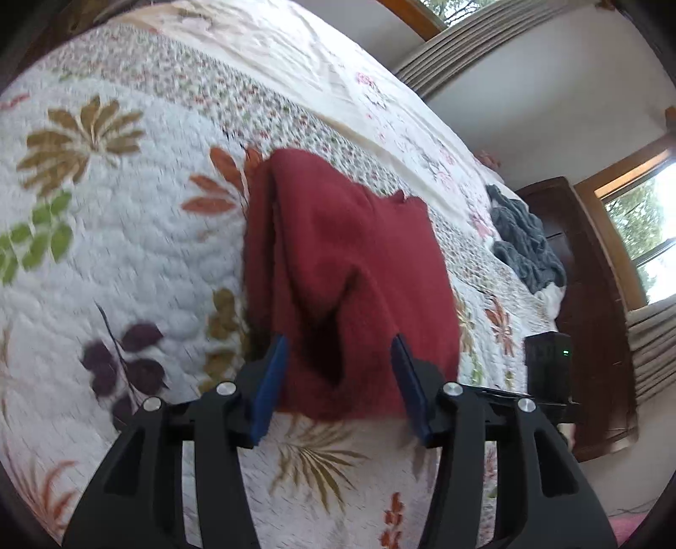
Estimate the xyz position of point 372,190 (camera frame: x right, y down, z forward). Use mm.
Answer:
(51, -141, 397)

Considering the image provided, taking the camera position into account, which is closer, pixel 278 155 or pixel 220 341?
pixel 220 341

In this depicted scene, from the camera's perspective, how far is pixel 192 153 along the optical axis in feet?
0.622

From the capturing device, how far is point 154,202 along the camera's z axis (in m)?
0.152

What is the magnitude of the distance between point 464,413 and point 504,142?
2.289 m

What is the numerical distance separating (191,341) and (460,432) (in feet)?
0.495

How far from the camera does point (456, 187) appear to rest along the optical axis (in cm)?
73.8

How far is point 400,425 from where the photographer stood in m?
0.232

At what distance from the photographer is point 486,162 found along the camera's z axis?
5.201 feet

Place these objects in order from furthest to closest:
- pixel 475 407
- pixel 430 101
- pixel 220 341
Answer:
pixel 430 101 → pixel 220 341 → pixel 475 407

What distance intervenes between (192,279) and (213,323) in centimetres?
3.4

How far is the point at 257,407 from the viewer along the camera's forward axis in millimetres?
73

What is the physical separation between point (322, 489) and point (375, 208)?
279 millimetres

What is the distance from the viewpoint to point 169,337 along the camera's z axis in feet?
0.431

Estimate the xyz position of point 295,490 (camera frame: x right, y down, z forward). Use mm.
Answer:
(-32, 156, 141)

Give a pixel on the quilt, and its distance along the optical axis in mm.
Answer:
(127,237), 132 mm

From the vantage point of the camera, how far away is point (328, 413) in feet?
0.563

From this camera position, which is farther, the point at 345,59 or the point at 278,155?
the point at 345,59
